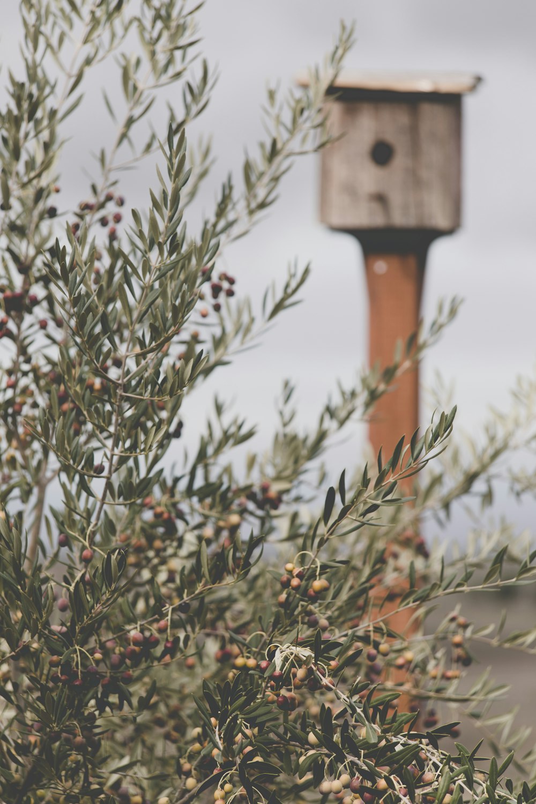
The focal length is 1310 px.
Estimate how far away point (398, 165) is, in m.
2.178
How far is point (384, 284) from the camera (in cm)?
217.9
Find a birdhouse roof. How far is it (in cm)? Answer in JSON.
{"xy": [400, 81], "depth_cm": 215.7}
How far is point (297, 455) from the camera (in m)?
1.596
